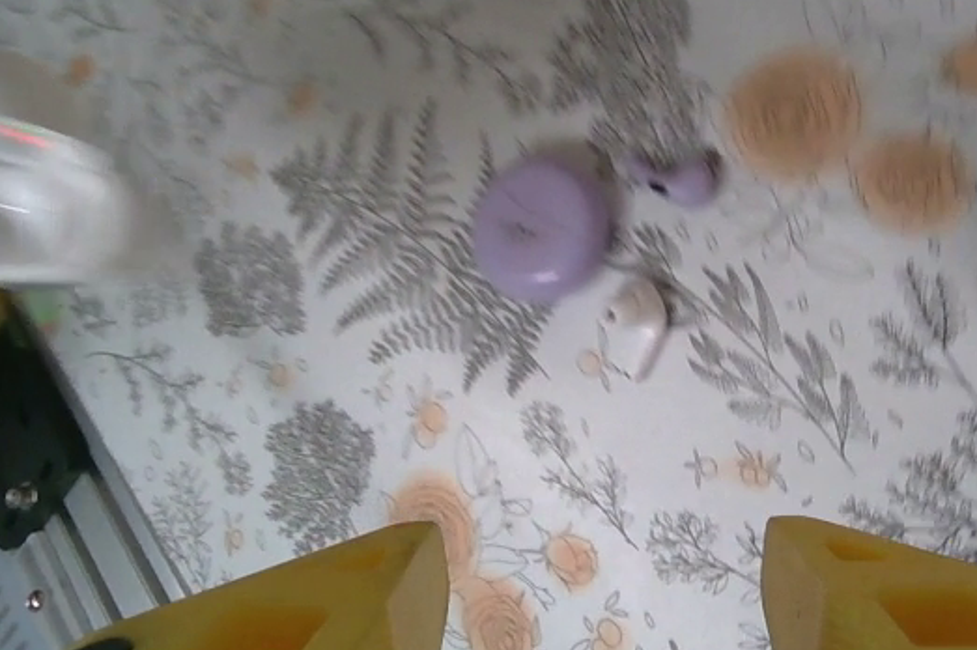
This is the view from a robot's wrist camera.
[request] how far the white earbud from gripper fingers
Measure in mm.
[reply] Roughly 143 mm.
